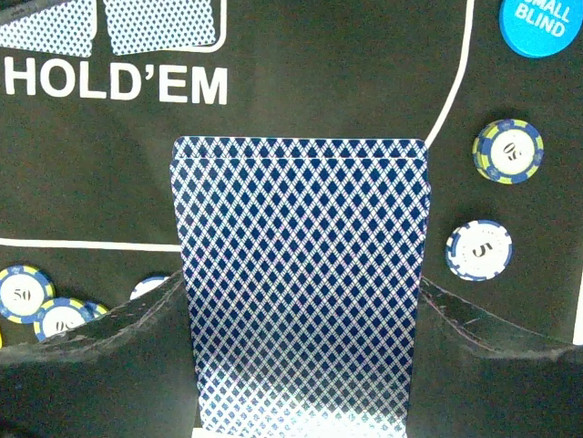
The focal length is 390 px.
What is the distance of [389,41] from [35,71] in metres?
0.22

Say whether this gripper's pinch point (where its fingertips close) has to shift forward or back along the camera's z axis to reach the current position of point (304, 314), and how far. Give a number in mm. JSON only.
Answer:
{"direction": "back", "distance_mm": 46}

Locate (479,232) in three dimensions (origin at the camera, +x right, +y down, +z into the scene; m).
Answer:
(0.122, 0.009, 0.252)

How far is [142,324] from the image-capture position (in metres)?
0.09

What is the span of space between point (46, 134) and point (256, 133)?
133 millimetres

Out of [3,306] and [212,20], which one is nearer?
[212,20]

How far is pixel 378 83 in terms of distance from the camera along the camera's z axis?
0.25m

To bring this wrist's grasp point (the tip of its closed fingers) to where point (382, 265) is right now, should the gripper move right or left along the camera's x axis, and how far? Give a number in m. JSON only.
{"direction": "right", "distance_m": 0.020}

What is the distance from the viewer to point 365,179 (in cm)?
9.3

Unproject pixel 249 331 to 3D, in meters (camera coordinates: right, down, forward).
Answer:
(-0.009, 0.024, 0.082)

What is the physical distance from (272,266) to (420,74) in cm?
19.8

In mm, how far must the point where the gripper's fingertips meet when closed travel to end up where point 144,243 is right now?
148

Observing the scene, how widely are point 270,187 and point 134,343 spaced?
0.05 metres

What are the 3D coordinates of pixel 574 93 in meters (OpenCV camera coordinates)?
(0.183, -0.081, 0.248)

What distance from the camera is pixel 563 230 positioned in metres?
0.26

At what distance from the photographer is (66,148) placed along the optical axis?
9.85 inches

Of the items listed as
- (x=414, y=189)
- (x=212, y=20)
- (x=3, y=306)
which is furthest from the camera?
(x=3, y=306)

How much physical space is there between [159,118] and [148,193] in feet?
0.16

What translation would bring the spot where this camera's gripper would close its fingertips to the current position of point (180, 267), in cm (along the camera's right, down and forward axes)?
(-7.6, 1.4, 11.3)

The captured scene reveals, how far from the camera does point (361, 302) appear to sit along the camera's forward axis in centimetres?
10.1

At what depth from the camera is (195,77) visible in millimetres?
245

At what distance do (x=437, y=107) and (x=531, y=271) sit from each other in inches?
5.12

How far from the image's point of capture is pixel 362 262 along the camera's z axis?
0.321 feet

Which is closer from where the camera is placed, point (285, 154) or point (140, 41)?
point (285, 154)

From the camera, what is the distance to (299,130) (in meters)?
0.25

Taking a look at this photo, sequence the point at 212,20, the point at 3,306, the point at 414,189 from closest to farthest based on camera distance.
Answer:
the point at 414,189, the point at 212,20, the point at 3,306

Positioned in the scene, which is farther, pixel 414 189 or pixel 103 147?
pixel 103 147
